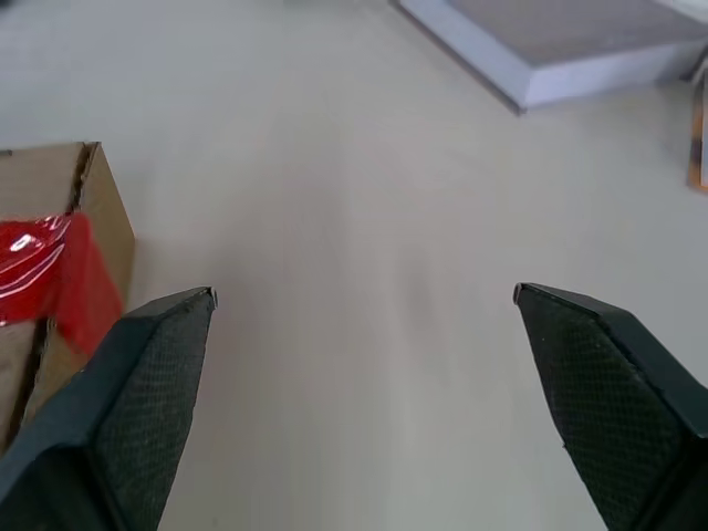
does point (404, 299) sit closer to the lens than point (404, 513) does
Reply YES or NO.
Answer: NO
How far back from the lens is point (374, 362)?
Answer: 17.8 cm or so.
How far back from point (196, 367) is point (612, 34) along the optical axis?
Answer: Something like 23.2 cm.
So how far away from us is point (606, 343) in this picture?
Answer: Looks like 6.8 cm.
